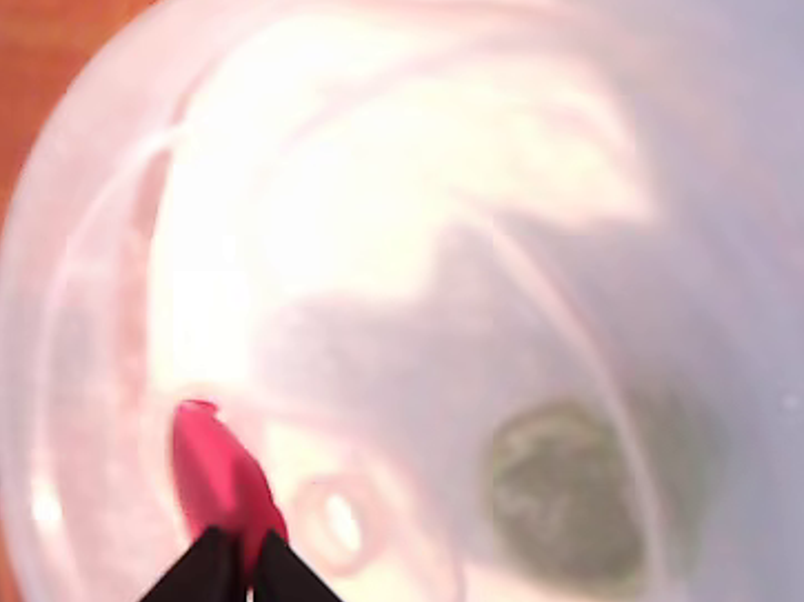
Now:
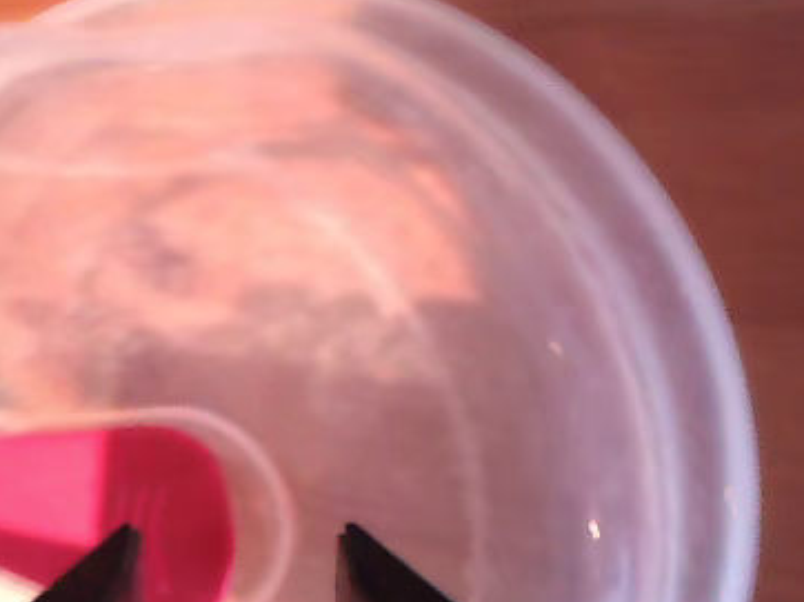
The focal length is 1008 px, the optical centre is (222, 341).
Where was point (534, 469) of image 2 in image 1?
out of view
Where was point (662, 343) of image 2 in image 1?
out of view
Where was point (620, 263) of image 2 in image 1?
out of view
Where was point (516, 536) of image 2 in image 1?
out of view
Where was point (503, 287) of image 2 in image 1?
out of view
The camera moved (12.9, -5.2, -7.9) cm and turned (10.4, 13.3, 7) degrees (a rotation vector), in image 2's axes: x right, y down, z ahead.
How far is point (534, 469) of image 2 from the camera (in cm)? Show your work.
In image 1: out of view, so can't triangulate
Depth by eye: about 17.6 cm
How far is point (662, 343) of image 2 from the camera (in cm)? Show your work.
In image 1: out of view, so can't triangulate
Depth by eye: about 16.4 cm
